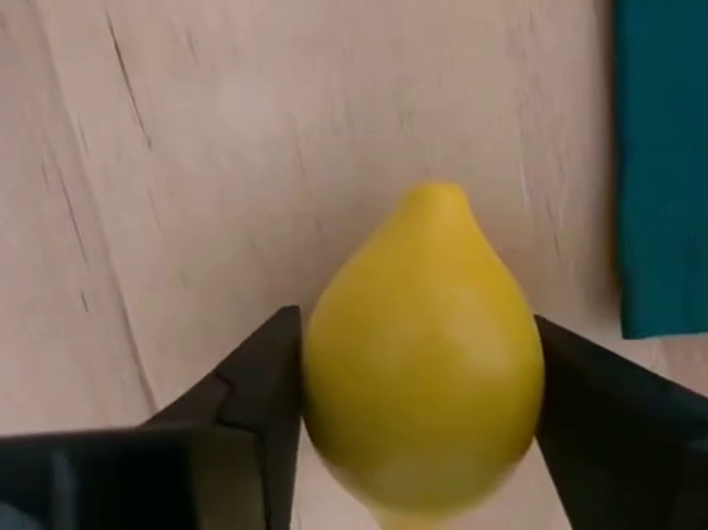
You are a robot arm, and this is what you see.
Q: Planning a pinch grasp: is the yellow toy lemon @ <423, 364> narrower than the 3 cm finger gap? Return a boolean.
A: false
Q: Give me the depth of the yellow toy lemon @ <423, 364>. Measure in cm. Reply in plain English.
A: That's 8.0 cm.
